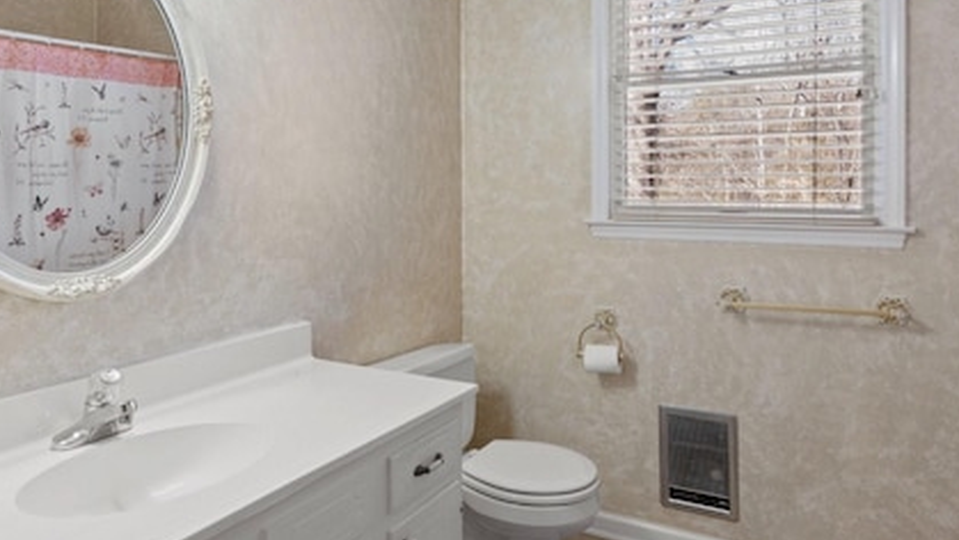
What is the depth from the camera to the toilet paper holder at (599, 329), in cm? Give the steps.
Opposite edges: (613, 311), (576, 356)
Actual span across the line of sight ~ 21.4 cm
Span in the image = sqrt((613 - 576)**2 + (356 - 311)**2) = 58 px
Focal length ~ 700 px
Distance = focal length * actual span / span in the image = 700 * 21.4 / 58 = 258.3 cm
